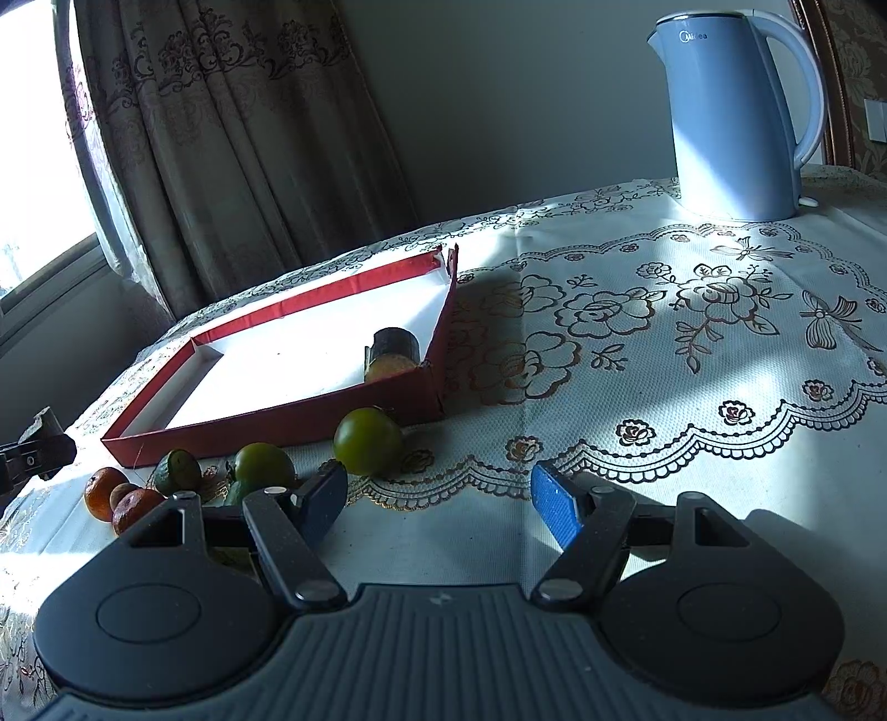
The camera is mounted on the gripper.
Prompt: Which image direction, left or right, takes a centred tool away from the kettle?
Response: left

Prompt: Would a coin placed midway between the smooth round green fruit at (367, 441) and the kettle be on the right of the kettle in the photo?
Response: no

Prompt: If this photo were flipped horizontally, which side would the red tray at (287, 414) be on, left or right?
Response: right

